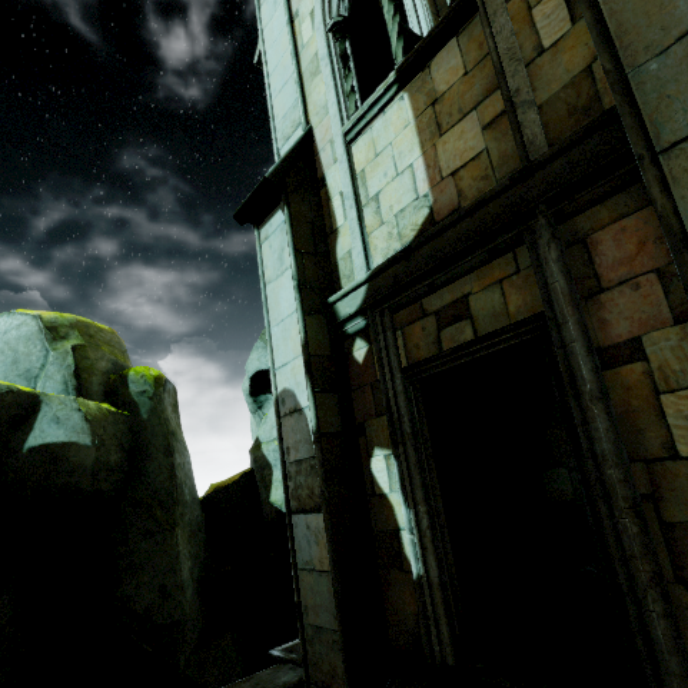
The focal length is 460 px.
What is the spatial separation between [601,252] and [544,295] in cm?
45

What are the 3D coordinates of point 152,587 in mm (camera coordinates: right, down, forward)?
(-2841, 3615, 6651)

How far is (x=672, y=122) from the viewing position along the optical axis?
244 cm

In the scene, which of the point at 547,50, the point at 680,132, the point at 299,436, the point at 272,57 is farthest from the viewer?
the point at 272,57

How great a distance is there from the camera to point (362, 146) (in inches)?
210

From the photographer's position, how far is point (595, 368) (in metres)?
3.02

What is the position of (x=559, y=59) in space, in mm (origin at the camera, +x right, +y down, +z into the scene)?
(1624, -2131, 3525)

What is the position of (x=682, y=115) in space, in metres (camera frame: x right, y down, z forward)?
(1.75, -1.18, 2.41)

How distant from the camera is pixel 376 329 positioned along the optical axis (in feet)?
15.5

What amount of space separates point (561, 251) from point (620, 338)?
731 mm

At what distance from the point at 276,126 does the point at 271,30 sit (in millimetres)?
1648

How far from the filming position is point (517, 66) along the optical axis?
12.4 feet

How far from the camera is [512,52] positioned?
3815mm

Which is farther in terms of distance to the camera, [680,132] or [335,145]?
[335,145]

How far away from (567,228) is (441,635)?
11.5 ft

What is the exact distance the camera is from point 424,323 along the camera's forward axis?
4379 mm

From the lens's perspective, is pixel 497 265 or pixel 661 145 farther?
pixel 497 265

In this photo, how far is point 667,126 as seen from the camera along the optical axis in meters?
2.46

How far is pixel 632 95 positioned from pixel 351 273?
3169 mm

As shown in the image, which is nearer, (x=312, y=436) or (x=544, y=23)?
(x=544, y=23)

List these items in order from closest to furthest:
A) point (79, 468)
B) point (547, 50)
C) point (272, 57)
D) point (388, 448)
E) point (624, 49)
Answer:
point (624, 49)
point (547, 50)
point (388, 448)
point (79, 468)
point (272, 57)

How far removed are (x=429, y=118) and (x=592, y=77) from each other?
1.56m

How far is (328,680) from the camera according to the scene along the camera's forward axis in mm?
4296
